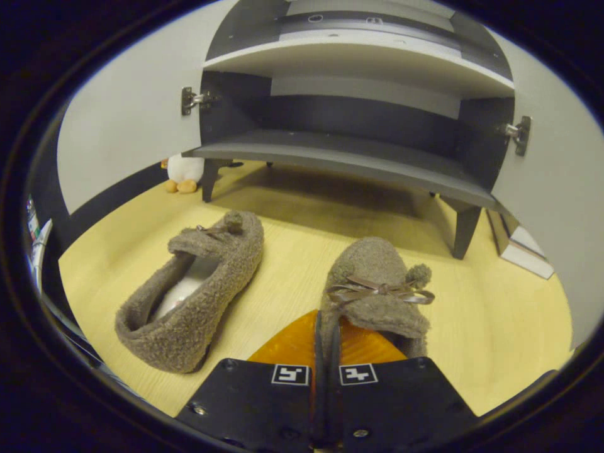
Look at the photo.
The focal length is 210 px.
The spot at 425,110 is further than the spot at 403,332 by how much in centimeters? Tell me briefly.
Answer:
Looks like 21.5 cm.
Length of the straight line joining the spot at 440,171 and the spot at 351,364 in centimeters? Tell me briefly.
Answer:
27.2 cm or so.
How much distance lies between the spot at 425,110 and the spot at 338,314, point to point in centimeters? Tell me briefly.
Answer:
Approximately 47.6 cm.
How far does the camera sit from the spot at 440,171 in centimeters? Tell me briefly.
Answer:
Close to 21.7 cm.
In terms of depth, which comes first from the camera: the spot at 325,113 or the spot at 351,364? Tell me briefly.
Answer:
Going with the spot at 351,364.
